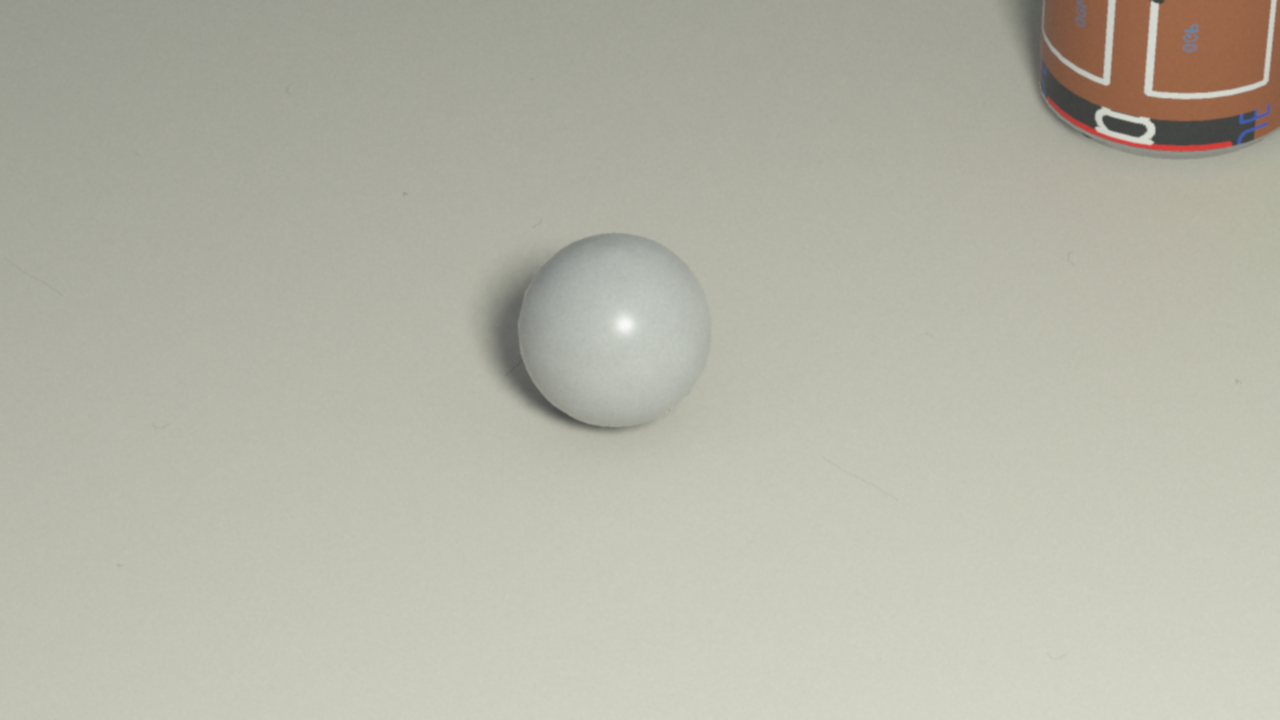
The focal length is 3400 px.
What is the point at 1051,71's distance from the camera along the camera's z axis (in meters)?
0.844

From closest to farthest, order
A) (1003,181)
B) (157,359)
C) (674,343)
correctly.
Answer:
(674,343), (157,359), (1003,181)

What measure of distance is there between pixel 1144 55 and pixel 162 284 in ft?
0.791

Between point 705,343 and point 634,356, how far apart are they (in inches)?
0.80

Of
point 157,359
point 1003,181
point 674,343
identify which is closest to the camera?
point 674,343

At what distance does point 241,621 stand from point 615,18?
9.93 inches

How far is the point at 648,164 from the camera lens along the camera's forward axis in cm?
84.1

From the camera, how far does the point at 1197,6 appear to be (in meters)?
0.807

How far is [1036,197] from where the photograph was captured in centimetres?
82.6

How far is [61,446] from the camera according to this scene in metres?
0.755

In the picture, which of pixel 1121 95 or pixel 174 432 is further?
pixel 1121 95

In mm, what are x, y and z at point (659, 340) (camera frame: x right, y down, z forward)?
(4, -4, 730)

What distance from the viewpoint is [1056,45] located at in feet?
2.749

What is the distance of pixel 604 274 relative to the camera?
73.1cm

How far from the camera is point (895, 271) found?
2.631 ft

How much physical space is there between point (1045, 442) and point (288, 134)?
8.71 inches

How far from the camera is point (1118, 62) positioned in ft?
2.697

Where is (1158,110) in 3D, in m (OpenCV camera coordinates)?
(0.126, -0.061, 0.825)

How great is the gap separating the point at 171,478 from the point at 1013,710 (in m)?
0.194

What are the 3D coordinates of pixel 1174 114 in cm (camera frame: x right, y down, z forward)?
(13.0, -6.0, 82.5)

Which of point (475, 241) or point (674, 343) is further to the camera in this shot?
point (475, 241)

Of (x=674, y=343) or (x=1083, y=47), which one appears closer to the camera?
(x=674, y=343)
